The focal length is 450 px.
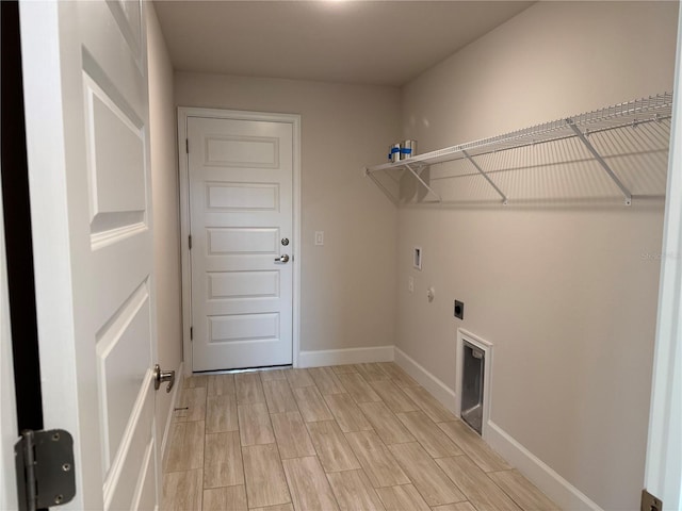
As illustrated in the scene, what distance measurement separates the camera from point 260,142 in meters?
3.71

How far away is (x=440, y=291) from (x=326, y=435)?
127 centimetres

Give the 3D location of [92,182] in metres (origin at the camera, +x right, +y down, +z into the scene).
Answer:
(-0.33, -0.10, 0.60)

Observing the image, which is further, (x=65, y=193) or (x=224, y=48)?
(x=224, y=48)

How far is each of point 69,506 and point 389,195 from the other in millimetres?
3648

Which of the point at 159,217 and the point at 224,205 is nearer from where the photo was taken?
the point at 159,217

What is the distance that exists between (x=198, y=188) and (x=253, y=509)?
94.6 inches

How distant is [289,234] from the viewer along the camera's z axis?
3.84 m

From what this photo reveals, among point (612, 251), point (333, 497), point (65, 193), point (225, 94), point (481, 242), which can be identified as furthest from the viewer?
point (225, 94)

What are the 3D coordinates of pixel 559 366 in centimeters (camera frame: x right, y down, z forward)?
(104, 53, 215)

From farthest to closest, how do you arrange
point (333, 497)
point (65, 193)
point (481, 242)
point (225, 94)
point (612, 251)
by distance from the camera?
point (225, 94), point (481, 242), point (333, 497), point (612, 251), point (65, 193)

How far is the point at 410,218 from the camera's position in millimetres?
3746

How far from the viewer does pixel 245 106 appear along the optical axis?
3635mm

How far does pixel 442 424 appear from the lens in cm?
294

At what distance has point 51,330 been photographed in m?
0.48

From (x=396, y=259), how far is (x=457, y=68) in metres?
1.69

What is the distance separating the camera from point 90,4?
0.60 m

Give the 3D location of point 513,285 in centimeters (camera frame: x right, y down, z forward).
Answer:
(94, 17, 246)

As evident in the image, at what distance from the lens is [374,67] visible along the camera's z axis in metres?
3.37

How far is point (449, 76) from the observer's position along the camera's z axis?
10.1 ft

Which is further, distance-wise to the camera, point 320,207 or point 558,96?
point 320,207

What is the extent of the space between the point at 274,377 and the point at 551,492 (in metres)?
2.22

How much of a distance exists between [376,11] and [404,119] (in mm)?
1526
